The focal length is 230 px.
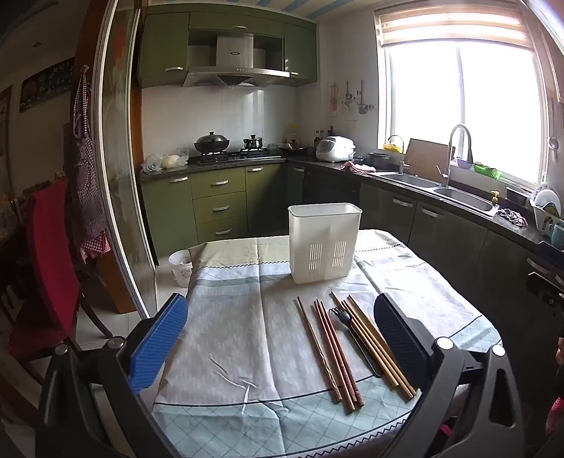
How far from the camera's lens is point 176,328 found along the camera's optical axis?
96 mm

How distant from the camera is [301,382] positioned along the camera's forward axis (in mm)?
261

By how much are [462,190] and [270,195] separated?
5.242ft

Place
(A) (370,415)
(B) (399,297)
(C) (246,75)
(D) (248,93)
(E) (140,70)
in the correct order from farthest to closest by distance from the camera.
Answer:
1. (D) (248,93)
2. (C) (246,75)
3. (E) (140,70)
4. (B) (399,297)
5. (A) (370,415)

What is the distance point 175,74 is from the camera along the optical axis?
1.392 metres

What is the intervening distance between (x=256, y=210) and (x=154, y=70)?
158.0cm

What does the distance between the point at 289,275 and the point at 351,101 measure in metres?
1.942

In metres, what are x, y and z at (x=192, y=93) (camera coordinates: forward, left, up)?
(1.816, 0.884, 1.349)

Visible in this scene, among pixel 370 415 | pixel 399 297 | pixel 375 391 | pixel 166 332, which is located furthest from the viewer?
pixel 399 297

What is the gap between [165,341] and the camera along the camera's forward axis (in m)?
0.083

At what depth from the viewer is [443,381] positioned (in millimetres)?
45

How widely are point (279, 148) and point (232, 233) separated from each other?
1049 mm

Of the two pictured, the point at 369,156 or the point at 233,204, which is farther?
the point at 233,204

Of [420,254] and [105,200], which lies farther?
[420,254]

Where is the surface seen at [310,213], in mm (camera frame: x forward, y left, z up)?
(470, -59, 32)

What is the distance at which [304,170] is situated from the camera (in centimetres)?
176.9

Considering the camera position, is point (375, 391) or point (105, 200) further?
point (105, 200)

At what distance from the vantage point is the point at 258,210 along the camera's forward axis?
80.75 inches

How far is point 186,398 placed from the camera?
0.222m

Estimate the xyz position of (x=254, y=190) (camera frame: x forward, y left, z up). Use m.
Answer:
(1.959, 0.238, 0.336)

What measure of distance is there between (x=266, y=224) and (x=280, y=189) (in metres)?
0.358

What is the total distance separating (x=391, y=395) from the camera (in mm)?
223
